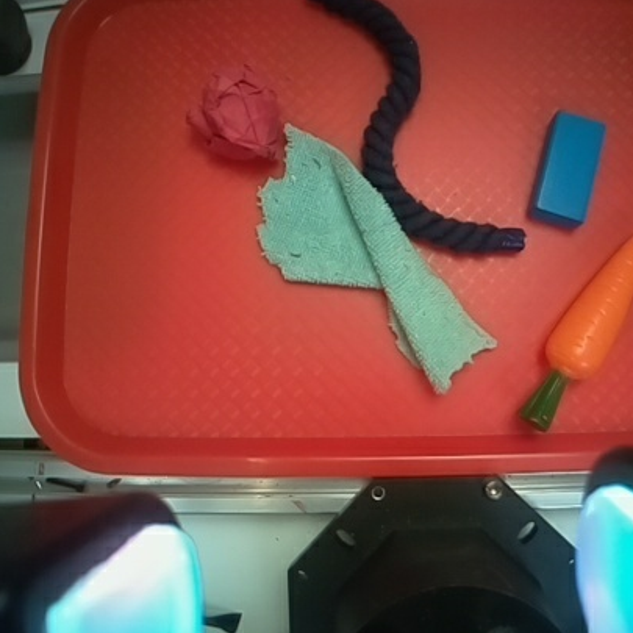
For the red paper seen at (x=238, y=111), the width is 50 millimetres.
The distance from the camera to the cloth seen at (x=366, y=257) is 278 millimetres.
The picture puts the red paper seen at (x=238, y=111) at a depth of 261 millimetres.
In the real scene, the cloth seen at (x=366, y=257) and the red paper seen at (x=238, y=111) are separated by 99 millimetres, point to point.
